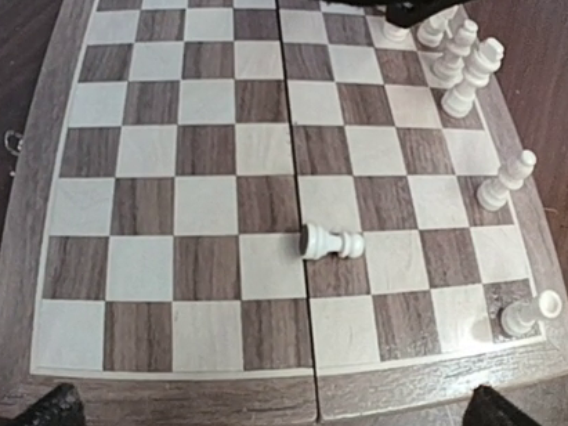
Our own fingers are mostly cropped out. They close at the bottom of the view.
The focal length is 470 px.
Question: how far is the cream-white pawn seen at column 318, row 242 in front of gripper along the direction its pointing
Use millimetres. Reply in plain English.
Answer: Looking down the gripper's axis, the fingertips are behind the cream-white pawn seen at column 318, row 242 by 105 millimetres.

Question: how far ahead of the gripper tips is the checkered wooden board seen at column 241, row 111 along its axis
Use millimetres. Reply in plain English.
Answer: The fingertips would draw even with the checkered wooden board seen at column 241, row 111 after a forward move of 173 millimetres.

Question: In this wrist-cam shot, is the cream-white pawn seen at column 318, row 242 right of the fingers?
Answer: Yes

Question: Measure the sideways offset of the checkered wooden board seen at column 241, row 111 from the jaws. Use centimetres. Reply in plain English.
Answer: The arm's lateral step to align the jaws with the checkered wooden board seen at column 241, row 111 is 1.9 centimetres to the left.

